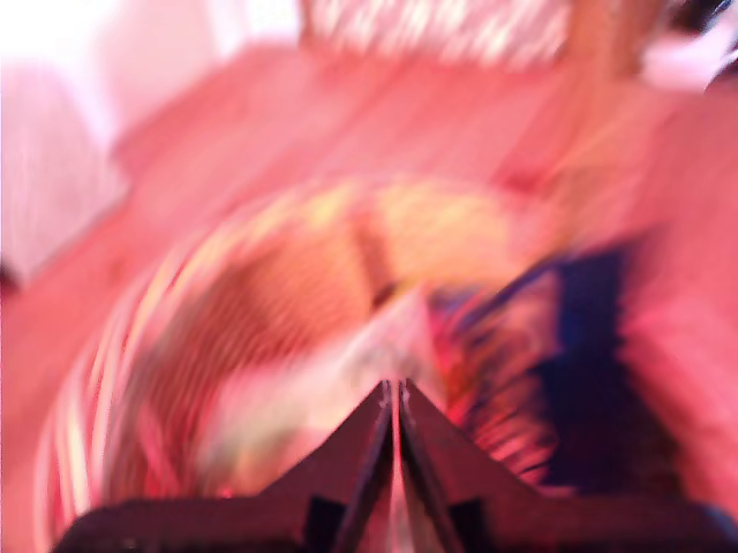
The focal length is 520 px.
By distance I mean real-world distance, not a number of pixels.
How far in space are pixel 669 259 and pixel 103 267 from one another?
0.39m

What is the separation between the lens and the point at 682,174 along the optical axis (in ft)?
1.14

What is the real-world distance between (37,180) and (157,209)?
0.282 ft

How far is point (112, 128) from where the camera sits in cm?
53.1

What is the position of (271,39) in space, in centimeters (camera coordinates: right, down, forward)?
(-12.9, -29.7, 64.0)

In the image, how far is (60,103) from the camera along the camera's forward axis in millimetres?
388

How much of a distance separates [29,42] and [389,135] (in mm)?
319

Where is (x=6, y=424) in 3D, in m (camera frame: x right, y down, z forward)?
(-0.227, 0.087, 0.320)

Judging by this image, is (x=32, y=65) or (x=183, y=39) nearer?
(x=32, y=65)

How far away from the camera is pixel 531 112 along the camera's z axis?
430 millimetres

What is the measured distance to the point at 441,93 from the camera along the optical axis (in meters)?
0.48

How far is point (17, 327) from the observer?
1.234 feet

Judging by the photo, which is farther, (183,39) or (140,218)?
(183,39)

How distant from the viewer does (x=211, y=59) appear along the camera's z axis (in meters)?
0.61

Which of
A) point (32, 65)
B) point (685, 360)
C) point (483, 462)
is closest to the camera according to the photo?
point (483, 462)

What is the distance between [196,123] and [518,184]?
0.34 metres

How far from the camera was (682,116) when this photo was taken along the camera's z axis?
15.25 inches
